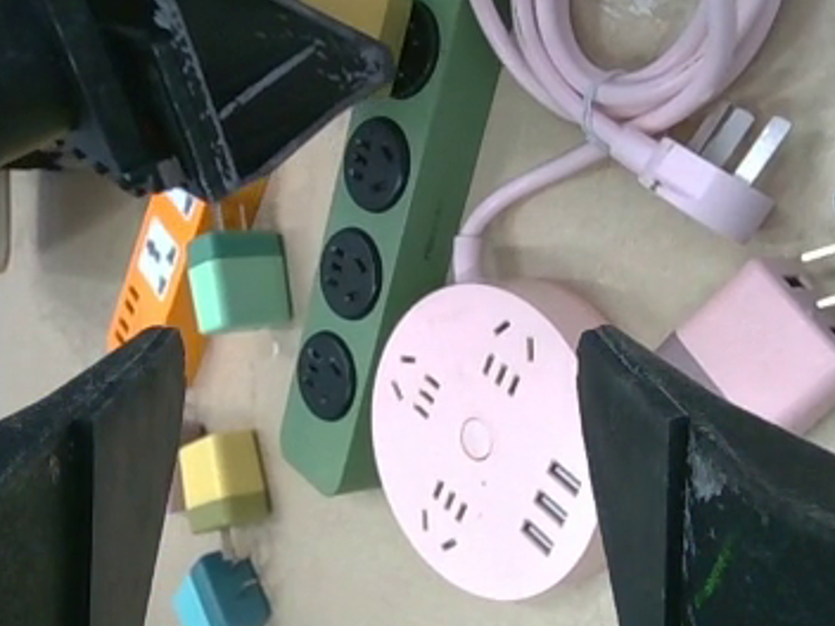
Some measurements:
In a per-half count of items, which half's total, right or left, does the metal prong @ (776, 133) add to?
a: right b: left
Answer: a: right
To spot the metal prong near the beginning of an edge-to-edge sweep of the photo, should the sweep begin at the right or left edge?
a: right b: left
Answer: a: right
